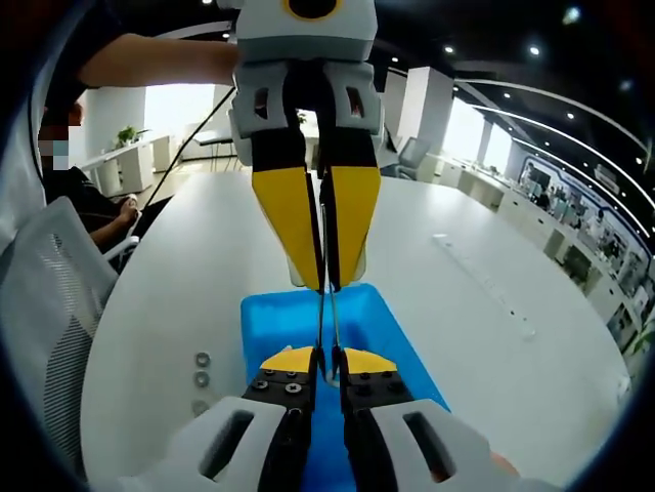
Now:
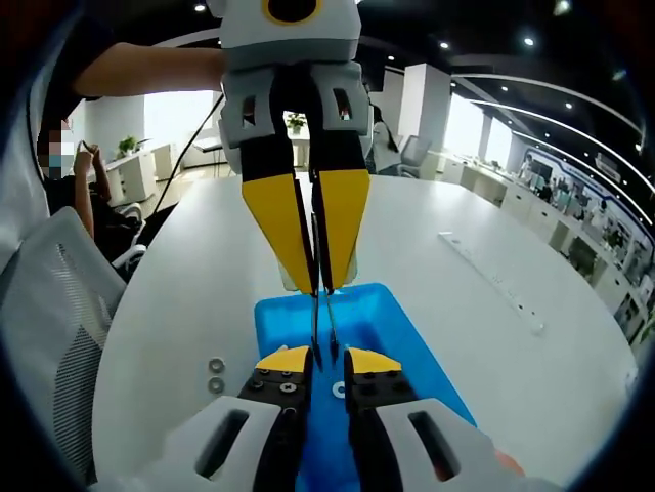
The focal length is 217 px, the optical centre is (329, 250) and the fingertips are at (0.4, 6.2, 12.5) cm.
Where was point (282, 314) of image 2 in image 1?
[270, 310]
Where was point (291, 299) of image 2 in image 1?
[279, 296]
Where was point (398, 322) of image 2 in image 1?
[386, 324]
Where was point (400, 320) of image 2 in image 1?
[388, 322]
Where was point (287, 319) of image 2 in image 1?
[273, 316]
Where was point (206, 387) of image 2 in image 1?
[192, 381]
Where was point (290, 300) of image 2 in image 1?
[278, 297]
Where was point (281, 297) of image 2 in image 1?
[270, 294]
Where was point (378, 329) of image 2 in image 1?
[366, 330]
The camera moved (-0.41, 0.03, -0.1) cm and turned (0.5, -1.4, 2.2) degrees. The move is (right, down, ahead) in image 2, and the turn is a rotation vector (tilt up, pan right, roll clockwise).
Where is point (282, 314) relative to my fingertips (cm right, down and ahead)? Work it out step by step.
In image 1: (270, 310)
Lens distortion: small
Without the rotation = (270, 310) rotated by (-0.5, 1.4, -2.2) degrees = (278, 314)
Shift in x = 278 - 282 = -4 px, too small to triangulate
Estimated depth ≈ 17.5 cm
Right of the camera ≈ -3.9 cm
Down from the camera ≈ 5.3 cm
From the fingertips = (right, down, depth) - fingertips = (-3.9, 5.3, 17.5) - (0.4, 6.2, 12.5) = (-4.3, -0.9, 5.0) cm
Would the fingertips close on that exact spot? no
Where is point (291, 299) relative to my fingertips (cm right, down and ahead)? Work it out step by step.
In image 1: (279, 296)
Lens distortion: small
Without the rotation = (279, 296) rotated by (-0.5, 1.4, -2.2) degrees = (286, 300)
Shift in x = 286 - 291 = -5 px, too small to triangulate
Estimated depth ≈ 17.5 cm
Right of the camera = (x - centre x) · depth / focal length = (291 - 329) · 17.5 / 217 = -3.1 cm
Down from the camera = (y - centre y) · depth / focal length = (299 - 250) · 17.5 / 217 = 4.0 cm
From the fingertips = (right, down, depth) - fingertips = (-3.1, 4.0, 17.5) - (0.4, 6.2, 12.5) = (-3.5, -2.2, 5.0) cm
Would the fingertips close on that exact spot? no
